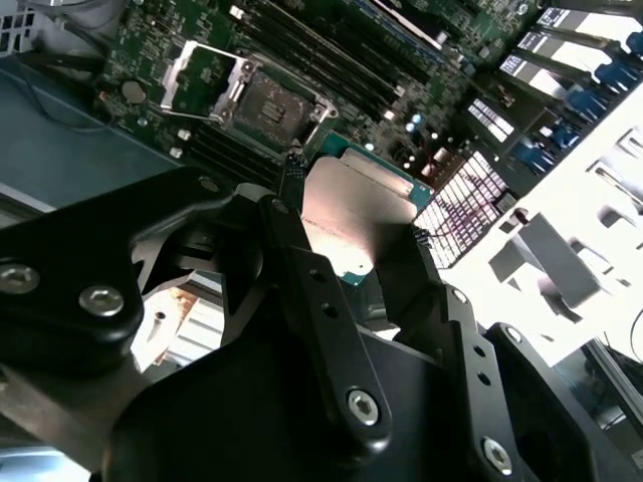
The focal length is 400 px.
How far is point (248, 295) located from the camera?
97 mm

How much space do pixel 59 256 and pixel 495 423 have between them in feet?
0.273

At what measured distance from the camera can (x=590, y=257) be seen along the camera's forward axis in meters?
0.454

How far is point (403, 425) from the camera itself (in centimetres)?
7.1

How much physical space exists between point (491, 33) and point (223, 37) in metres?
0.222

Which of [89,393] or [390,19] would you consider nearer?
[89,393]

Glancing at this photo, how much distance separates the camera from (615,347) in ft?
5.204

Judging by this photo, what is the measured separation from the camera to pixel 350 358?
0.229 ft

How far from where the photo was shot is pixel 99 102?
36.1cm

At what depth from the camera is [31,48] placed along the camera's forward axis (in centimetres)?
34.7

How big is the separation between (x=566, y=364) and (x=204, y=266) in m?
1.990

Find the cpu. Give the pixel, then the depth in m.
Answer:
(353, 196), 0.141 m

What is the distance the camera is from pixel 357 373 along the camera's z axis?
6.8 cm

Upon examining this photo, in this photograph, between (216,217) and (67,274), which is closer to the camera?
(67,274)

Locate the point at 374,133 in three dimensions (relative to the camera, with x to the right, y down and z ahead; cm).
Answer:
(5.1, -9.9, 37.3)

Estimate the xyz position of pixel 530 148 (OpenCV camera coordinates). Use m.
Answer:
(0.139, -0.060, 0.260)

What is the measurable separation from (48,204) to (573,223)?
0.492 metres
